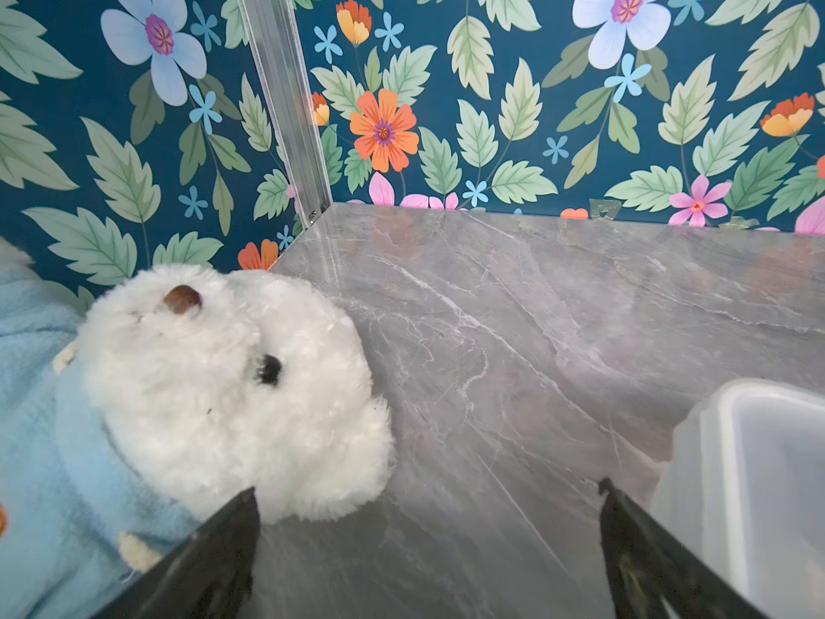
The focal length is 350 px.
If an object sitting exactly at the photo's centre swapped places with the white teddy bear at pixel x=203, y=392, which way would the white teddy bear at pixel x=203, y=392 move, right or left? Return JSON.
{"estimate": "right"}
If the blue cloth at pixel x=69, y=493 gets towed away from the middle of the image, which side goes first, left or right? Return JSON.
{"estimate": "left"}
